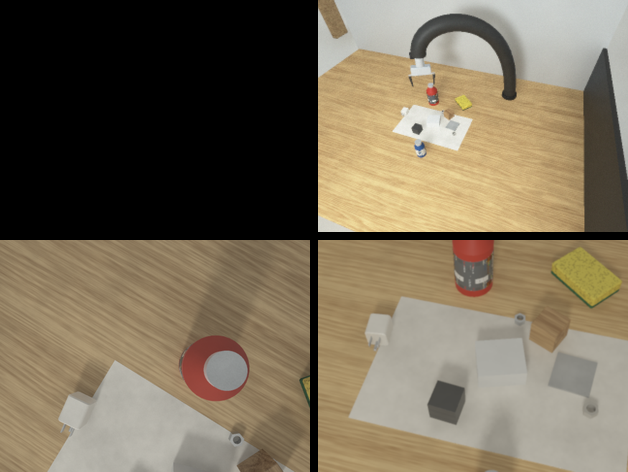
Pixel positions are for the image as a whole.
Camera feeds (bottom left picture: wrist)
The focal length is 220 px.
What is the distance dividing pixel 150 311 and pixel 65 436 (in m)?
0.214

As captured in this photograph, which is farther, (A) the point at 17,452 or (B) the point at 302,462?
(A) the point at 17,452

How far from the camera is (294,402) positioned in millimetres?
286

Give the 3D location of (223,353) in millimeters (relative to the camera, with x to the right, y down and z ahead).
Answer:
(51, -2, 162)

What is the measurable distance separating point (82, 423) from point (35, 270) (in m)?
0.227

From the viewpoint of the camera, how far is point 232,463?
11.42 inches

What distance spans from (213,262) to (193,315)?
78mm

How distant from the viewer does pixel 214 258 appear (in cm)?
29.5

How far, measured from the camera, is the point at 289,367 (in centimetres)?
28.7

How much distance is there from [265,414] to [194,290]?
191mm

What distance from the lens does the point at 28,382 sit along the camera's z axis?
31.2 cm

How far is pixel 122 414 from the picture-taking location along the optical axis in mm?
302

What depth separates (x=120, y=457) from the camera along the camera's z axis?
0.301 metres

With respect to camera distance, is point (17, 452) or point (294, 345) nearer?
point (294, 345)

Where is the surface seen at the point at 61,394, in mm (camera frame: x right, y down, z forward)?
(-133, 54, 309)

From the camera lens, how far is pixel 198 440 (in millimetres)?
294
